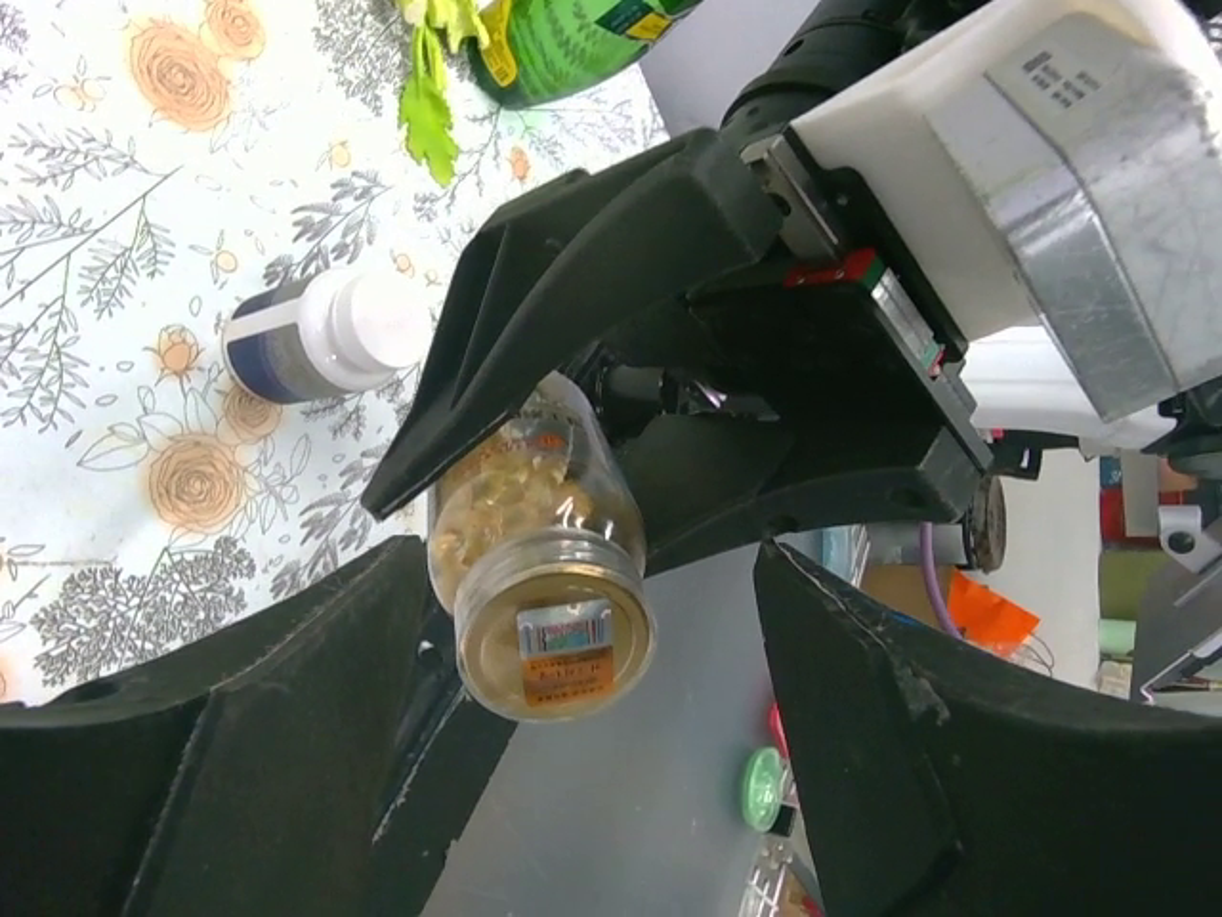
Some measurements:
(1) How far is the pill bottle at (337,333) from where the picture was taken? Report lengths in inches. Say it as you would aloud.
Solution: Eleven inches.
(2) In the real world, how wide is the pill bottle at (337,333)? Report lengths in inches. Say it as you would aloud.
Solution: Two inches.
